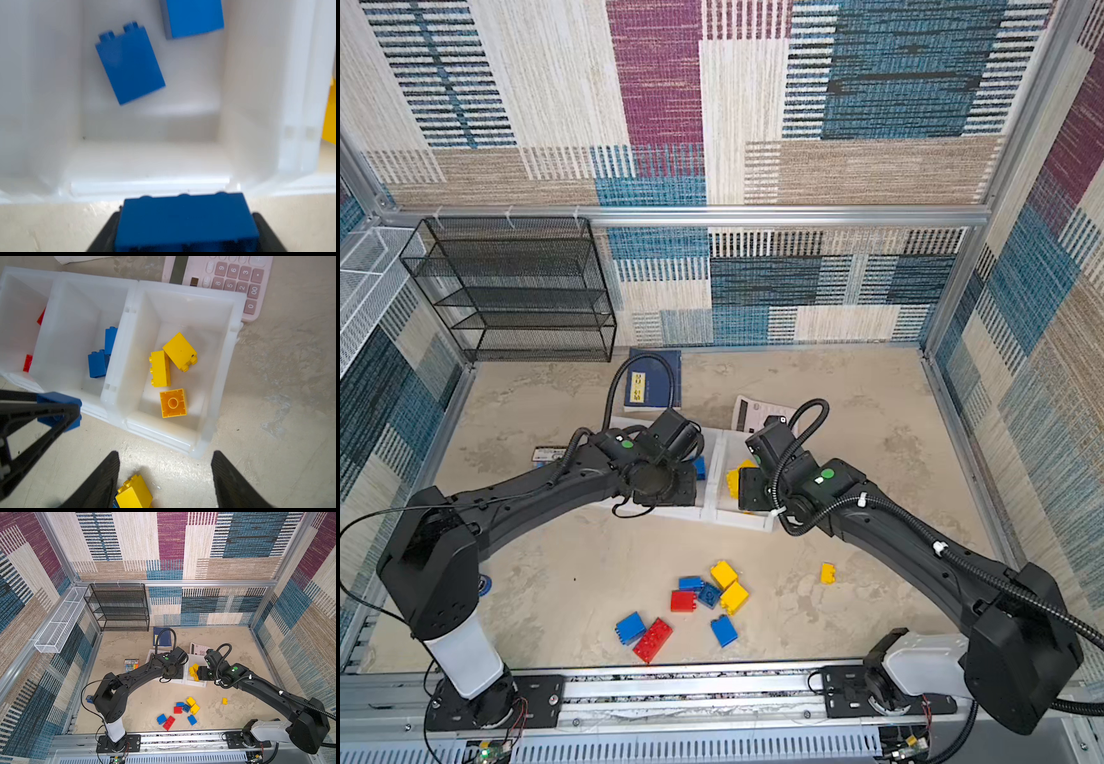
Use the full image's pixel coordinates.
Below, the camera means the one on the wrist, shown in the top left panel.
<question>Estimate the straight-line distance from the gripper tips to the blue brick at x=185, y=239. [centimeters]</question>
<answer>1.9 cm</answer>
